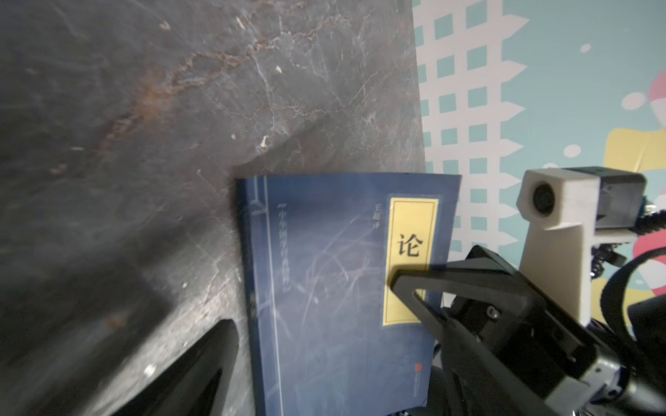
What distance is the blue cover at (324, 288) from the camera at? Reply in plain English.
In this image, the depth of the blue cover at (324, 288) is roughly 14.5 centimetres.

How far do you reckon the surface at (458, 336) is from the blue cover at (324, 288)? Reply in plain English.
The estimated distance from the blue cover at (324, 288) to the surface at (458, 336) is 8.1 centimetres.

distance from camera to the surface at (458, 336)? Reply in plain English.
The estimated depth of the surface at (458, 336) from the camera is 8.2 centimetres.

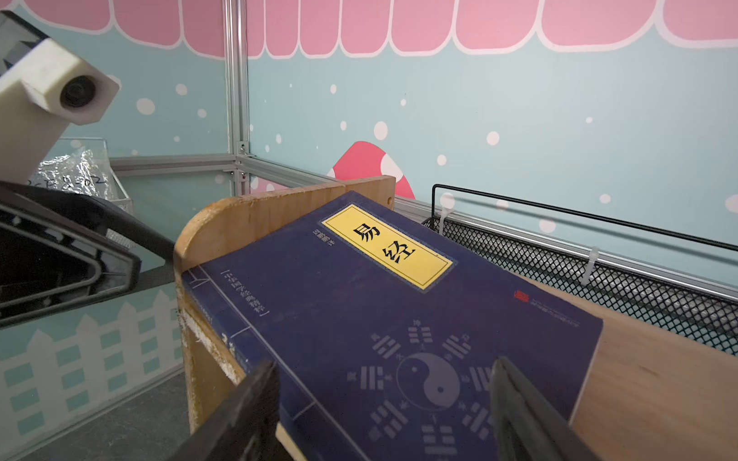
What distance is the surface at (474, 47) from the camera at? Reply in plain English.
In this image, the depth of the surface at (474, 47) is roughly 37.0 centimetres.

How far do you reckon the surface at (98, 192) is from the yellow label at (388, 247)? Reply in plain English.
The estimated distance from the yellow label at (388, 247) to the surface at (98, 192) is 51.6 centimetres.

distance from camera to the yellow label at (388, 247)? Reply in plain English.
The estimated depth of the yellow label at (388, 247) from the camera is 20.4 centimetres.

